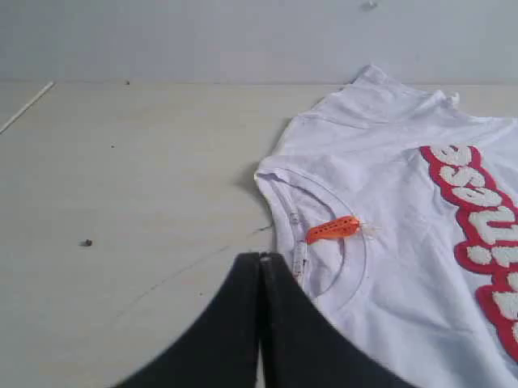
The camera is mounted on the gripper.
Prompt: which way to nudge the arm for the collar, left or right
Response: right

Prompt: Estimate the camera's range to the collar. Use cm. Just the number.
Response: 33.6

